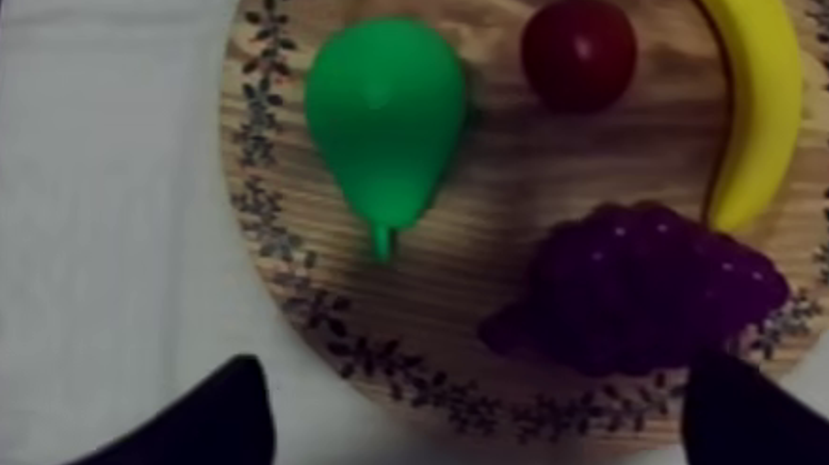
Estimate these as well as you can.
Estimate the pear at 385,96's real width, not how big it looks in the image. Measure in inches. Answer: 2.3 in
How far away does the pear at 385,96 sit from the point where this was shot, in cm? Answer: 25.6 cm
